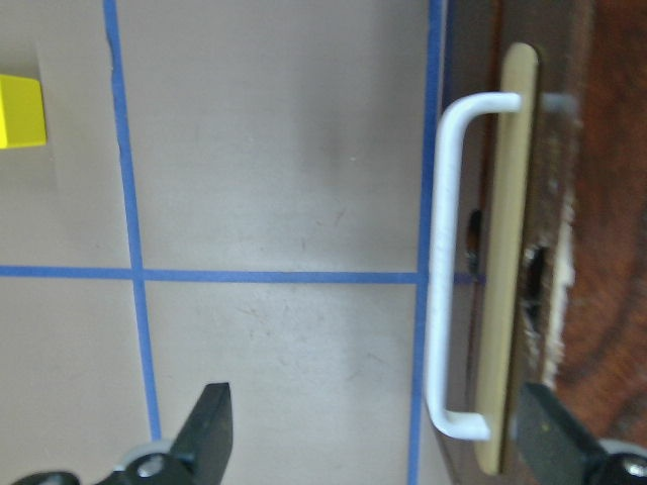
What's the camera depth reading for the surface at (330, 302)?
Somewhere near 40.2 cm.
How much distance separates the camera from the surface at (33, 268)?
Roughly 40.0 cm.
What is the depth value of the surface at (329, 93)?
That's 35.8 cm.
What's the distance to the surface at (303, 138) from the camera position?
Its depth is about 36.7 cm.
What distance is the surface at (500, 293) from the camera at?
Approximately 22.4 cm.
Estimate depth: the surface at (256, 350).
Roughly 41.4 cm.
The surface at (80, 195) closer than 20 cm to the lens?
No.
